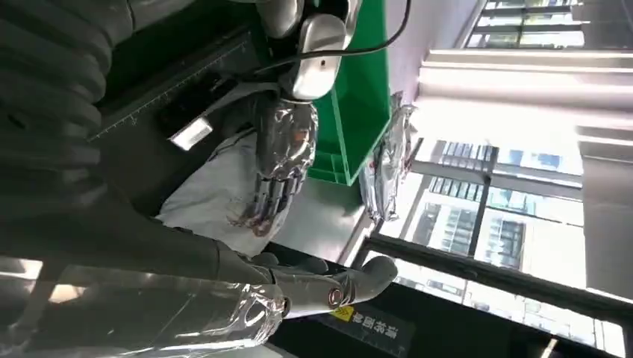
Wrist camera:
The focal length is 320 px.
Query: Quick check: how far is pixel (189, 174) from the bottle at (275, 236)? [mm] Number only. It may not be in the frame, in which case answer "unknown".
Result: unknown
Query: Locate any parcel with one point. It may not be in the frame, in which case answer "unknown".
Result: (212, 197)
